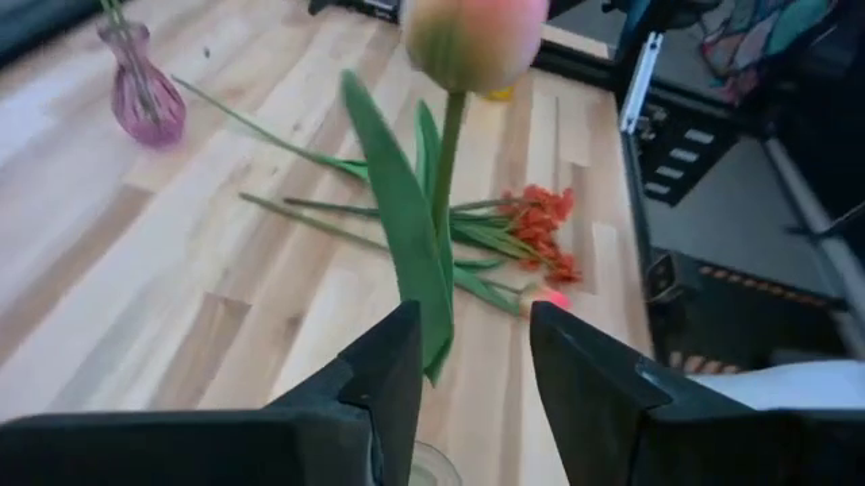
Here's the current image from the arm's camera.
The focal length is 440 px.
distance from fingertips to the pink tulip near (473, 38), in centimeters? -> around 6.5 centimeters
